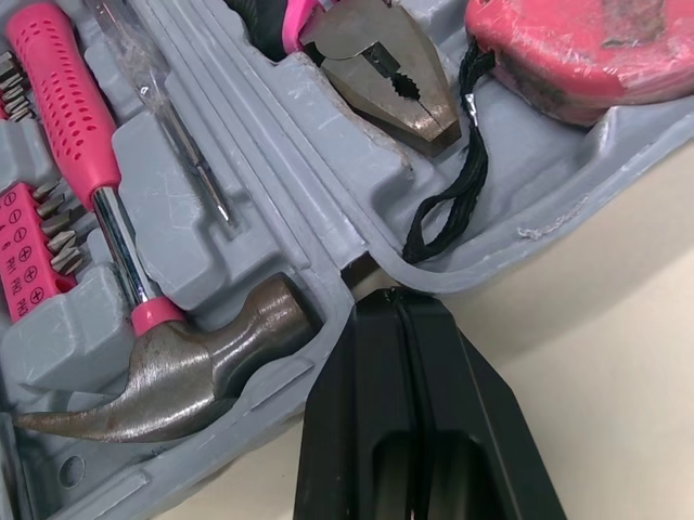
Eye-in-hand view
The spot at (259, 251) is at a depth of 10.6 cm.
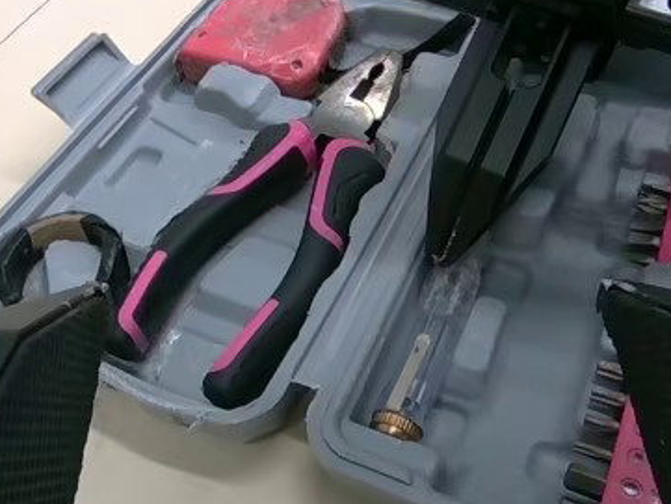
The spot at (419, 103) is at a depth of 25.0 cm.
